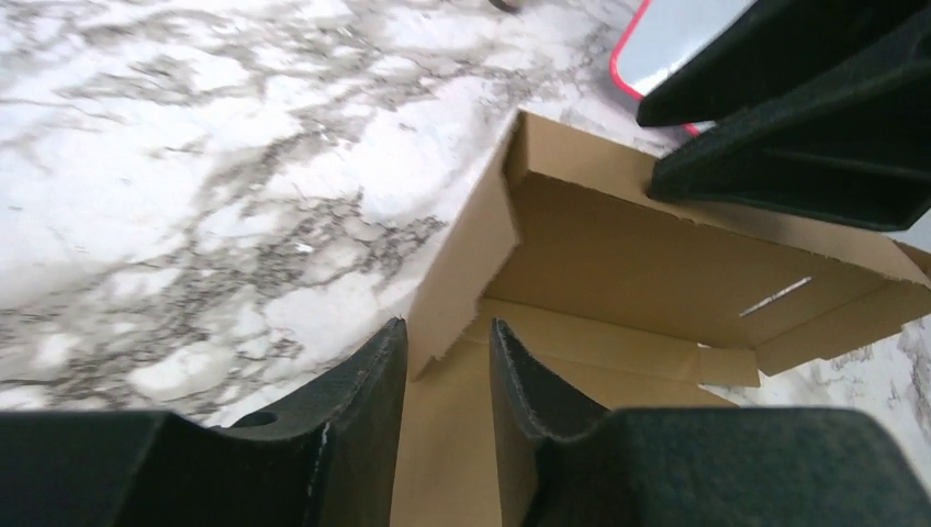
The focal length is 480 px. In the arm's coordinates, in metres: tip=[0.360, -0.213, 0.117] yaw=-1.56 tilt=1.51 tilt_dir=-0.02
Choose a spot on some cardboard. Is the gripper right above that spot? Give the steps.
Cardboard: pixel (661, 296)
Where the gripper would land: (377, 425)
Gap right in the picture ≈ 0.135 m
Gap up in the picture ≈ 0.066 m
Picture right, in the arm's axes = (cos(yaw), sin(yaw)) = (cos(-1.56), sin(-1.56)) = (0.011, -1.000)
Picture up, in the arm's axes = (-sin(yaw), cos(yaw)) = (1.000, 0.011)
Move = gap right · picture right + gap up · picture up = 0.135 · (0.011, -1.000) + 0.066 · (1.000, 0.011) = (0.067, -0.134) m
Target = tip + move = (0.360, -0.213) + (0.067, -0.134) = (0.427, -0.347) m
Distance to move = √(0.067² + (-0.134)²) = 0.150 m
Lined up (within 0.02 m)? 0.150 ≥ 0.02, so no
